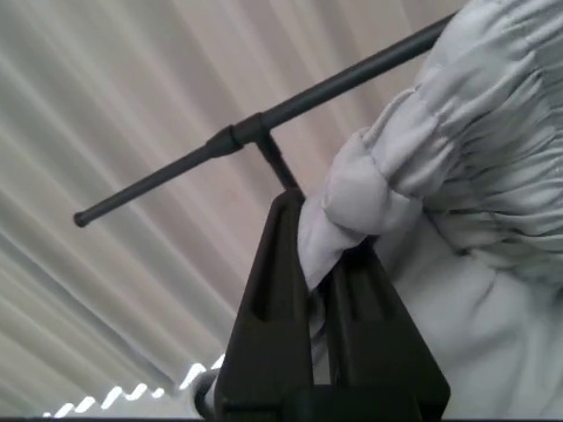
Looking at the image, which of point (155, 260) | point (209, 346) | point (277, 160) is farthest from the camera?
point (209, 346)

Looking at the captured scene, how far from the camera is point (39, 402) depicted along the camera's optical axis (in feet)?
6.606

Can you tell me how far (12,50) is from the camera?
42.64 inches

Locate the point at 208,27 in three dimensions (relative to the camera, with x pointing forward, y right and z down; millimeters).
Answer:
(1036, -200, -503)

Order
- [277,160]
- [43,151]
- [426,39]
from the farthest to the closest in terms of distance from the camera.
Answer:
[43,151]
[277,160]
[426,39]

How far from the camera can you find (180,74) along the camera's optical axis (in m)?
1.100

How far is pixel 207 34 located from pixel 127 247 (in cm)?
82.0

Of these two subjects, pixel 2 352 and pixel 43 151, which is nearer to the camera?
pixel 43 151

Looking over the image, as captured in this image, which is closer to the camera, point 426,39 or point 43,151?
point 426,39

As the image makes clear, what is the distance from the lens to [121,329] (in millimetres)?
1637

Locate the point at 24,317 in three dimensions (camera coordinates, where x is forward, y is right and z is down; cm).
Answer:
(166.0, -114.7, 47.4)

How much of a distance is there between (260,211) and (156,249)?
1.465 feet

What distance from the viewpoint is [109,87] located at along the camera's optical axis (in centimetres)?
113.1

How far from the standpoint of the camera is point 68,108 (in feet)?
3.826

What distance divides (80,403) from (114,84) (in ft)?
5.806

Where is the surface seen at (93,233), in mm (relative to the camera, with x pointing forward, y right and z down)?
(1388, -694, 85)

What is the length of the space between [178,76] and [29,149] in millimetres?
576

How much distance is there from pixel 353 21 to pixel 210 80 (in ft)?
1.398

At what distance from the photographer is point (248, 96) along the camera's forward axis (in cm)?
112.7

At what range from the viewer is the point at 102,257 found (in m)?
1.450

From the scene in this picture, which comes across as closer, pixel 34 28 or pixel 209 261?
pixel 34 28

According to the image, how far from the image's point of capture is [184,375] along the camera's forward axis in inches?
70.52

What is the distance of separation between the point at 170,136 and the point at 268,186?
1.151 feet
